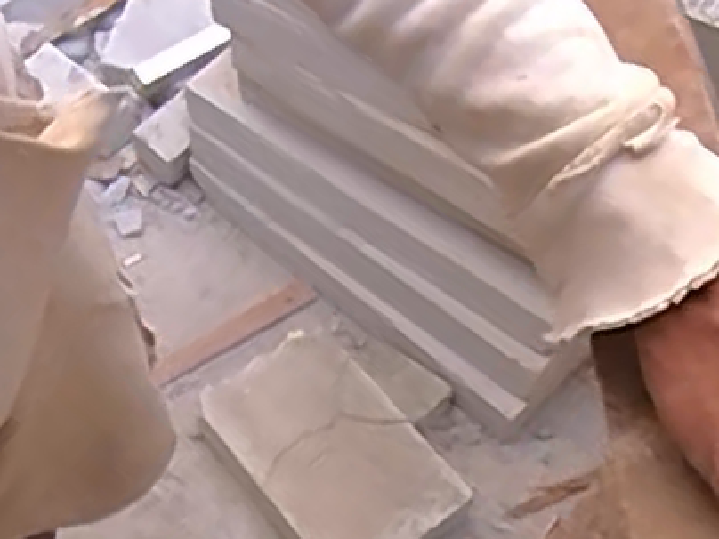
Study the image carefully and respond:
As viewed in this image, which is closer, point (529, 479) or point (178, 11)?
point (529, 479)

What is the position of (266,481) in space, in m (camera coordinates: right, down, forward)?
(-0.113, 0.255, 1.382)

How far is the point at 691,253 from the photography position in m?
0.357

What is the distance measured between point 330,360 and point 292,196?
0.751 ft

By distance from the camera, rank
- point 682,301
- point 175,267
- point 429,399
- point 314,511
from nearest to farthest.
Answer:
1. point 682,301
2. point 314,511
3. point 429,399
4. point 175,267

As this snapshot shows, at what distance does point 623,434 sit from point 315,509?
0.985 m

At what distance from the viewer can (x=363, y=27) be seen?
1.310ft

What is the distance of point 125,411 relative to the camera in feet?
2.811

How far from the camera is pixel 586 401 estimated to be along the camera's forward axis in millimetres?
1592

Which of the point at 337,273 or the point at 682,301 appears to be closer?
the point at 682,301

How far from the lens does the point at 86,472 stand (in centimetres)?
89.1

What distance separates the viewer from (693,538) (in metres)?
0.370

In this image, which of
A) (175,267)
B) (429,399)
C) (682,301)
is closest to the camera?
(682,301)

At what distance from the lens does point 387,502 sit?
1355mm

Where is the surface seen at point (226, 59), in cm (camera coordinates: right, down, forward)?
(-17.4, -27.6, 147.9)

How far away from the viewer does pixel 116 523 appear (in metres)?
1.408

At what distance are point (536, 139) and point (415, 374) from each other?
1168mm

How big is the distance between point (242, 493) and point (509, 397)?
1.178 feet

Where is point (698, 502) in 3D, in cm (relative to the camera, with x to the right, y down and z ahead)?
(10.8, 7.4, 37.5)

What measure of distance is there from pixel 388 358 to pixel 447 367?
0.100 meters

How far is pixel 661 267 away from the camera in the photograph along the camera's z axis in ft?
1.185

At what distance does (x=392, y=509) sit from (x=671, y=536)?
997mm

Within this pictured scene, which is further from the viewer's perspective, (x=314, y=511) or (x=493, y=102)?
(x=314, y=511)
